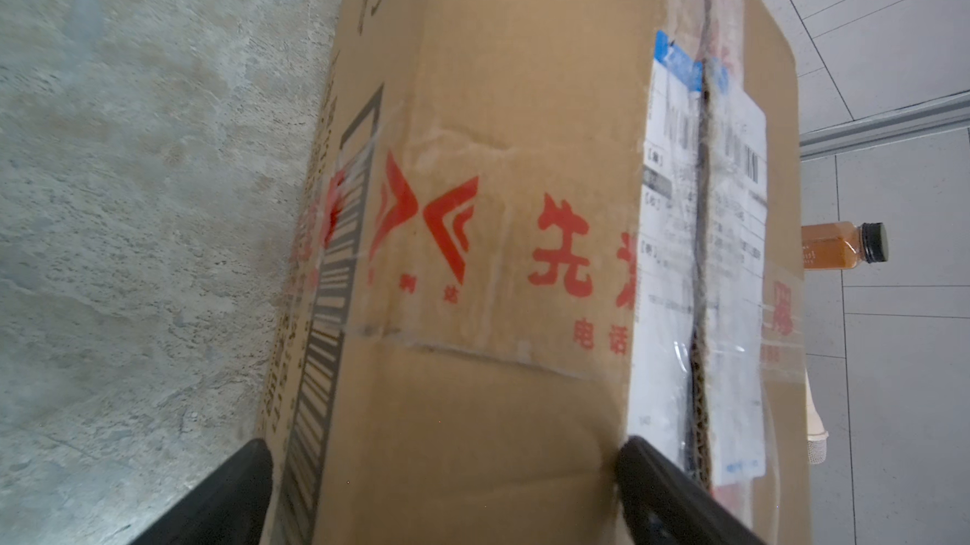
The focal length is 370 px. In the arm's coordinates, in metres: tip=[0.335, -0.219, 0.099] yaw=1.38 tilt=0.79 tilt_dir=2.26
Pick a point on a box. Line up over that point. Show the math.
Box: at (499, 157)
Spot straight below the gripper: (439, 460)
Offset right in the picture ≈ -0.001 m
Offset up in the picture ≈ 0.067 m
Picture right, in the arm's axes = (cos(yaw), sin(yaw)) = (cos(1.38), sin(1.38)) = (0.190, 0.982)
Picture up, in the arm's axes = (-sin(yaw), cos(yaw)) = (-0.982, 0.190)
Move = offset right · picture right + offset up · picture up = -0.001 · (0.190, 0.982) + 0.067 · (-0.982, 0.190) = (-0.066, 0.012) m
New position = tip + move = (0.335, -0.219) + (-0.066, 0.012) = (0.269, -0.207) m
Distance to move = √((-0.066)² + 0.012²) = 0.067 m
Lined up before the move (within 0.02 m)? 0.067 ≥ 0.02, so no
